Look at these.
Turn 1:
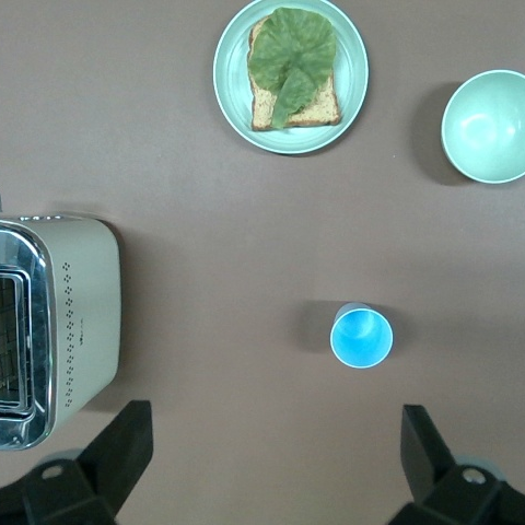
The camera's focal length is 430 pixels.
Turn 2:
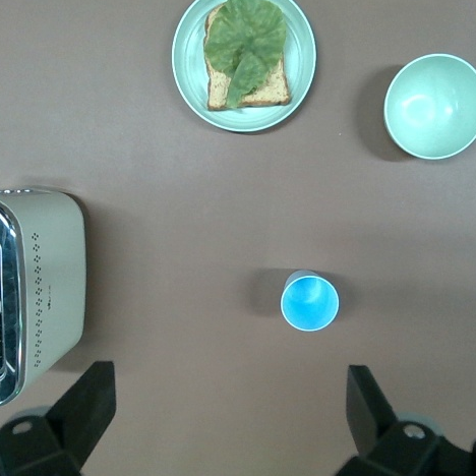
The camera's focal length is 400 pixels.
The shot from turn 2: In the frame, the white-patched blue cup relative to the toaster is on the right.
